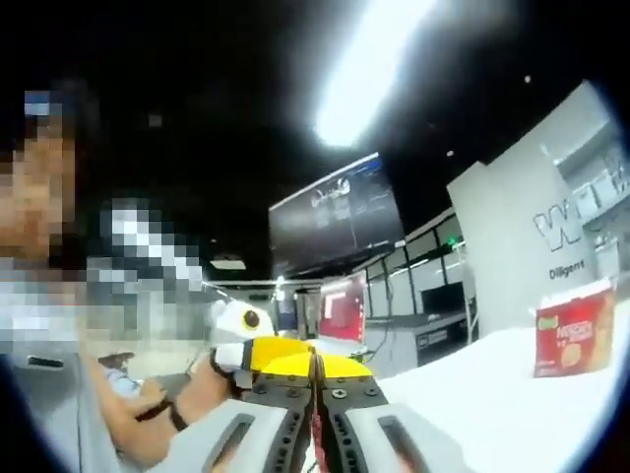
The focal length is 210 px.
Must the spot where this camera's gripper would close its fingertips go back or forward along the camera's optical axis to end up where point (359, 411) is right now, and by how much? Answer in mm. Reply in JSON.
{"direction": "back", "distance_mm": 74}

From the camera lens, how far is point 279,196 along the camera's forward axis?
2836mm

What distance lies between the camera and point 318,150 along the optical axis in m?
2.085

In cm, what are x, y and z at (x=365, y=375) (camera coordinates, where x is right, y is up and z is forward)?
(2.2, -5.3, 7.9)

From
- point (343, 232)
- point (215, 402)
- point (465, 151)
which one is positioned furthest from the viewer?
point (465, 151)

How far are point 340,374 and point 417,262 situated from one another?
4.489 meters

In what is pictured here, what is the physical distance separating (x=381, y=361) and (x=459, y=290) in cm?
145.7

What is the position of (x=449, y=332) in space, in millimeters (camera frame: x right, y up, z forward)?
(1576, -908, 1989)

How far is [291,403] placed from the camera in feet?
0.199

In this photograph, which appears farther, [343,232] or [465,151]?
[465,151]

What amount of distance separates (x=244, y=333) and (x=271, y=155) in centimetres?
230.0

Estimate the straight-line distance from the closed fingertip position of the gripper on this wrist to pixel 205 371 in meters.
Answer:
0.170

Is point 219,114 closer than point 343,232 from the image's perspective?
No

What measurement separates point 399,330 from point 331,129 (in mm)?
2169

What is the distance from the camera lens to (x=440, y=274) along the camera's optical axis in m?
3.414

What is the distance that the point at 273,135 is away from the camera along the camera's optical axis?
1.861 meters

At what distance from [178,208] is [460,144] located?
4.093 metres

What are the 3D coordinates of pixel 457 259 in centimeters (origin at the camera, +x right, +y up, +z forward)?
(245.2, -6.5, 304.0)

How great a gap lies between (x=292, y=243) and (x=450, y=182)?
2776mm

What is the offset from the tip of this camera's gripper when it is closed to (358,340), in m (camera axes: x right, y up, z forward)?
(0.118, -0.201, 0.462)

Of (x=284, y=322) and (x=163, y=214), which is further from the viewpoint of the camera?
(x=284, y=322)

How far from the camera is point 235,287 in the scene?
4967 mm

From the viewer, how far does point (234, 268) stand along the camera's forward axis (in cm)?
487.5

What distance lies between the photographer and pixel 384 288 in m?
5.050

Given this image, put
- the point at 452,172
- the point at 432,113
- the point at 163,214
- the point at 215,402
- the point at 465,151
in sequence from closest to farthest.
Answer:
the point at 215,402, the point at 432,113, the point at 465,151, the point at 452,172, the point at 163,214

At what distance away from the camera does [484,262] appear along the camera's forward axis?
76.78 inches

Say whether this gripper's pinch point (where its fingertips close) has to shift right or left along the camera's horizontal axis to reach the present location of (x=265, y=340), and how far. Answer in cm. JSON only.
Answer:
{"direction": "left", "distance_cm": 5.0}
